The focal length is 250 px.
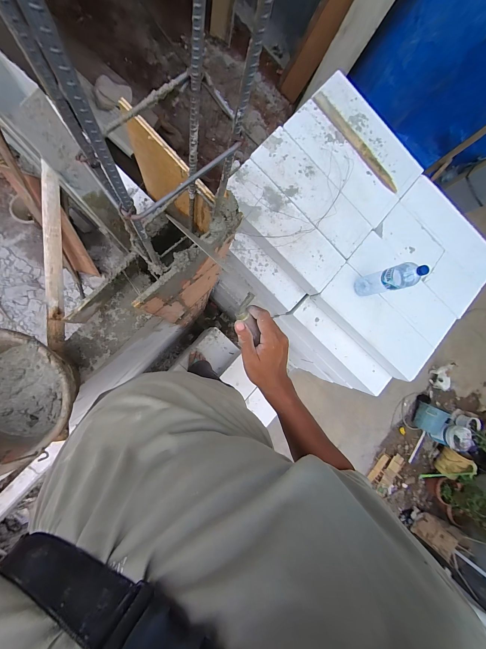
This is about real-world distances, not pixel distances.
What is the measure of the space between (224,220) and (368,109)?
1.159 meters

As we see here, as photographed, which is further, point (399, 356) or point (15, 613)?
point (399, 356)

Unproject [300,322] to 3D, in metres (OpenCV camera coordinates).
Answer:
(0.270, -0.011, 1.146)

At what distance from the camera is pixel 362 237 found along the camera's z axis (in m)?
1.068

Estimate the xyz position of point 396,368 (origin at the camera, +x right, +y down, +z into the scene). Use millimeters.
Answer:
(708, 204, 1132)

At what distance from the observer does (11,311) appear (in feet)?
6.633

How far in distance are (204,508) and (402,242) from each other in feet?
4.127

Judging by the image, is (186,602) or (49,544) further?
(49,544)

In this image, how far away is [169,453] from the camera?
0.288 m

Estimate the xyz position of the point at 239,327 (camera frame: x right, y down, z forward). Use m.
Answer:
(-0.007, 0.005, 0.411)

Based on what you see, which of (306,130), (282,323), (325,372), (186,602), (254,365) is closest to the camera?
(186,602)

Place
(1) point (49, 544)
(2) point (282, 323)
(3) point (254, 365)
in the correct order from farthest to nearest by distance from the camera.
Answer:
1. (2) point (282, 323)
2. (3) point (254, 365)
3. (1) point (49, 544)

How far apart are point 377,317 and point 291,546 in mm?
1080

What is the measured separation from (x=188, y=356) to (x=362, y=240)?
105.5cm

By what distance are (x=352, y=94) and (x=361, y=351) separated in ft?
3.703

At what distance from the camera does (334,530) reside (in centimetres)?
21.4

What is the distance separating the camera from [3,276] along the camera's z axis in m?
2.031

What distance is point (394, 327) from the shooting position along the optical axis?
1072 mm

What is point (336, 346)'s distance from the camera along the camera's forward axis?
3.830 ft

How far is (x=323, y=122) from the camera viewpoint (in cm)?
104.5

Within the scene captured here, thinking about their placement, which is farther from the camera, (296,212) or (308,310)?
(308,310)

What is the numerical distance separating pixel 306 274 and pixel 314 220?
8.95 inches

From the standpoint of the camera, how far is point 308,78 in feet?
6.702
